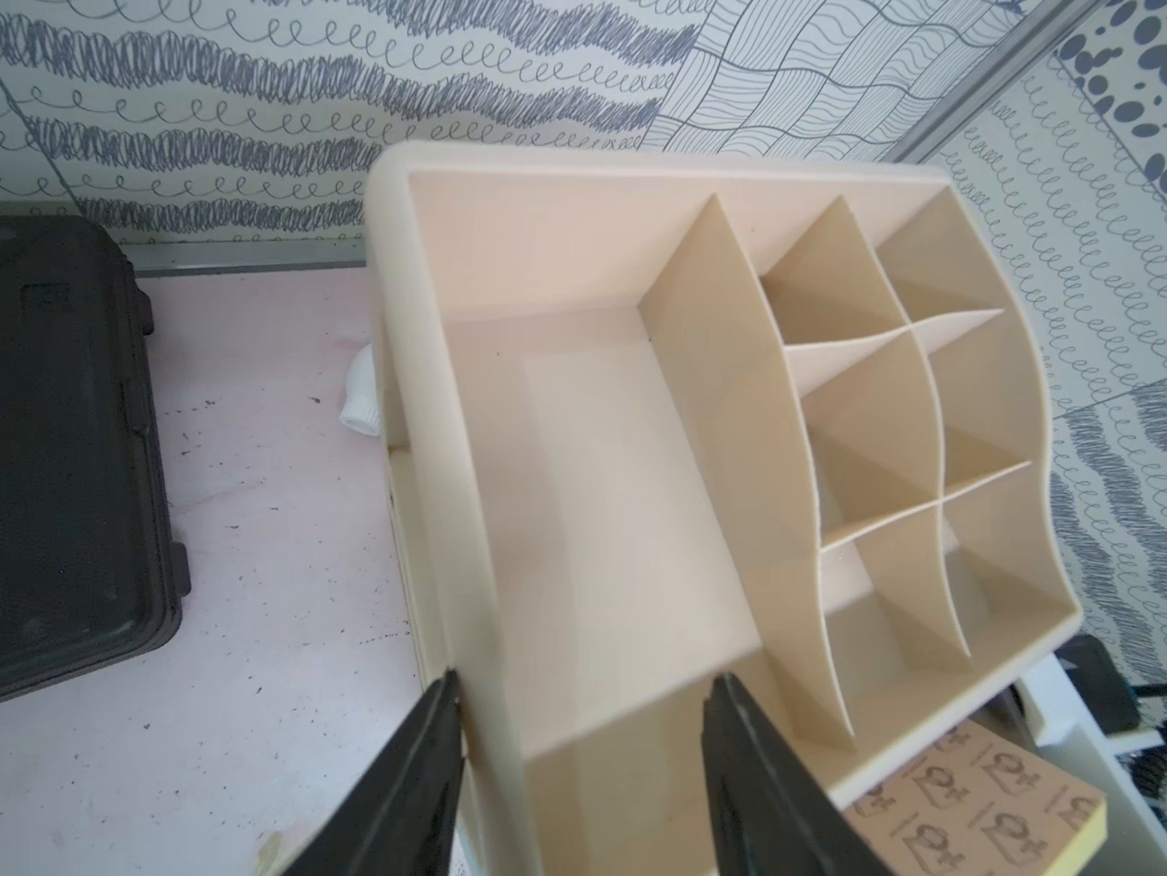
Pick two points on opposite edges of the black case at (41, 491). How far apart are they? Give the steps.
Actual size ≈ 22.8 cm
Endpoints: (41, 217), (41, 685)
Size in the image = 685 - 217 = 468 px
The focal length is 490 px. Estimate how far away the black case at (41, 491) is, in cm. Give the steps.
Depth = focal length * actual size / size in the image = 490 * 22.8 / 468 = 23.9 cm
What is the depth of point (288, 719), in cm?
28.5
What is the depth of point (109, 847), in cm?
24.1
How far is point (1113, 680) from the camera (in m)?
0.182
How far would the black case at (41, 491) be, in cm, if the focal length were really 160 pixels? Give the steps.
Depth = focal length * actual size / size in the image = 160 * 22.8 / 468 = 7.8 cm
